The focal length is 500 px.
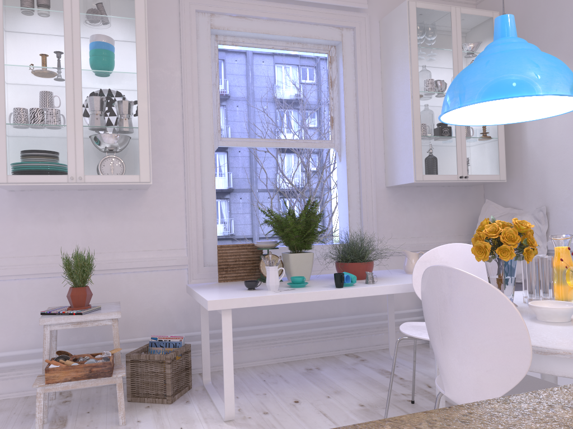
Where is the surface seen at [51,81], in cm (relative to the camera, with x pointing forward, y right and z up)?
(275, -130, 74)

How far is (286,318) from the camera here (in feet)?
11.8

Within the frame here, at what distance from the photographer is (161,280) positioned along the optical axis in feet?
10.8

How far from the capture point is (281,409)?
102 inches

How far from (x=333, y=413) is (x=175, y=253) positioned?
148cm

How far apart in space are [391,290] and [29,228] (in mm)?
2208

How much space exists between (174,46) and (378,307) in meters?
2.42

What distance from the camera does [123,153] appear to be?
9.40 ft

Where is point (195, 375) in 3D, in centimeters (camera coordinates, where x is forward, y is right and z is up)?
(326, -60, -106)

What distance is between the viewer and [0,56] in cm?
267

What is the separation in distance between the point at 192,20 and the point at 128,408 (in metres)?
2.51

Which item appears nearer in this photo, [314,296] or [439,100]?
[314,296]

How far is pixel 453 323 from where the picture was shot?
1371mm

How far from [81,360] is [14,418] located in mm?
524

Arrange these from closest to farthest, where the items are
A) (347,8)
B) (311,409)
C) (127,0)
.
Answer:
(311,409), (127,0), (347,8)

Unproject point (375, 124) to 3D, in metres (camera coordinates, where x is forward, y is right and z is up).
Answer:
(3.87, 0.70, 0.70)

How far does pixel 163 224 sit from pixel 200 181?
381 mm

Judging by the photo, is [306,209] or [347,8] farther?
[347,8]

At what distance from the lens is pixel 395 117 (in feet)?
12.2

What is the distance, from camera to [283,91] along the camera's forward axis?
3781 millimetres

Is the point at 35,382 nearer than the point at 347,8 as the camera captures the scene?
Yes

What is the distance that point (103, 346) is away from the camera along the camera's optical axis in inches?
123

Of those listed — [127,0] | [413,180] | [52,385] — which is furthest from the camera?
[413,180]
